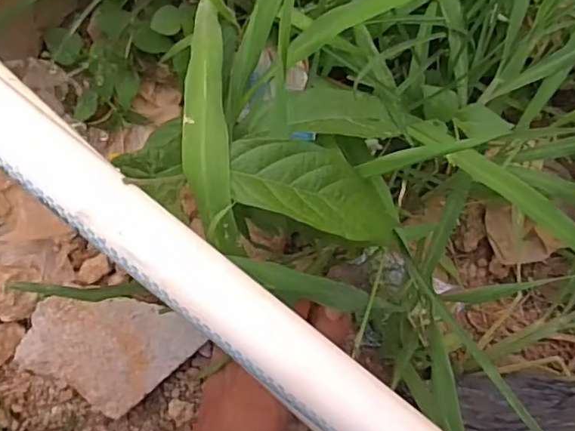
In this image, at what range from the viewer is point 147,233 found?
249 millimetres

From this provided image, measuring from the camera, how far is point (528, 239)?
0.49m

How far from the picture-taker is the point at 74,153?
0.837 ft

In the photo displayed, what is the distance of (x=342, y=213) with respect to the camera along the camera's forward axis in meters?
0.32

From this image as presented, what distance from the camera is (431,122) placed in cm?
41.1

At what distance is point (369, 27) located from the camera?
1.389 ft

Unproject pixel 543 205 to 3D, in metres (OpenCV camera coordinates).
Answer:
(0.177, -0.007, 0.388)

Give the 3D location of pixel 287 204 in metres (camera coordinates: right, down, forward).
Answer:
(0.001, -0.006, 0.300)

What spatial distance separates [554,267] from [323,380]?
0.35 metres

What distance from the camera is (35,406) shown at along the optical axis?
1.918 ft

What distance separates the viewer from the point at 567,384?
451mm

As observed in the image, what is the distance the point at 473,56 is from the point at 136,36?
298mm

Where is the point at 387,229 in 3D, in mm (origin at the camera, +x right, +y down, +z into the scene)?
(63, 8, 355)

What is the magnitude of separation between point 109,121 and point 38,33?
0.10 metres

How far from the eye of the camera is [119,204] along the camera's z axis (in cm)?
24.9

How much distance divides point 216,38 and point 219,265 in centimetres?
15.3
